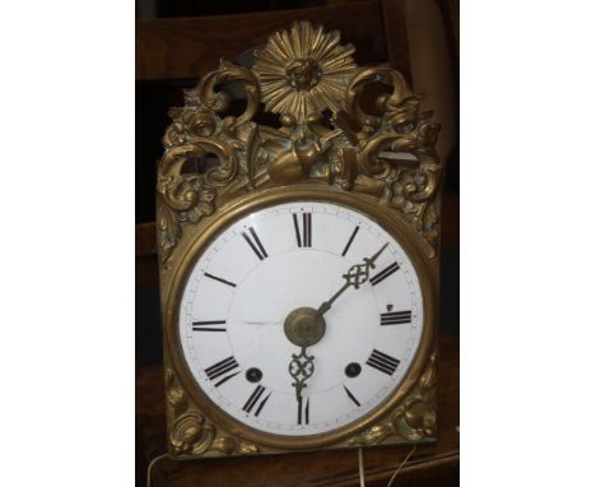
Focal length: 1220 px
**Tell me the width of the clock in the real world. Round it.**
Approximately 26 centimeters.

**Tell me the width of the sun face ornament near [303, 70] in the real world. Round it.**
Approximately 9 centimeters.

**Tell me the width of the white enamel dial near [283, 286] in the real world. Round it.**
Approximately 23 centimeters.

